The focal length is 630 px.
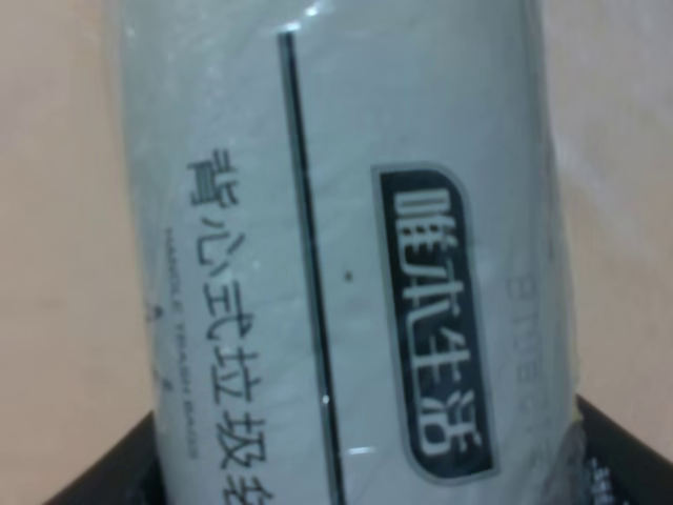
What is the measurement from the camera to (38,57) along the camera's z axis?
0.360 meters

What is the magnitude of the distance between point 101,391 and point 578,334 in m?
0.223

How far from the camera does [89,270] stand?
1.035ft

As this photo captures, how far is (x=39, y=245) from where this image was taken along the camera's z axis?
1.053 ft

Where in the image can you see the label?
[347,264]

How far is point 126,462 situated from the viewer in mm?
91

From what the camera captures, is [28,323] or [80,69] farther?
[80,69]

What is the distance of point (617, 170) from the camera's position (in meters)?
0.323

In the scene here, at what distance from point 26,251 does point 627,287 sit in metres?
0.294

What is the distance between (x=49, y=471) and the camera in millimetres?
284

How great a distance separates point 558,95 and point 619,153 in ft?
0.143

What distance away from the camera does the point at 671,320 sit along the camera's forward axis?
0.981ft

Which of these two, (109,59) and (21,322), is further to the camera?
(109,59)

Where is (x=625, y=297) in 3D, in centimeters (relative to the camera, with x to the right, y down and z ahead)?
(13.8, 1.9, 30.3)

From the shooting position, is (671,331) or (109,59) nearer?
(671,331)

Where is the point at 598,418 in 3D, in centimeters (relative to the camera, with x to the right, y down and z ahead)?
(4.0, 2.5, 9.8)

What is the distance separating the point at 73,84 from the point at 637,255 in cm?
30.8

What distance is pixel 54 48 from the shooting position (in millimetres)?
361
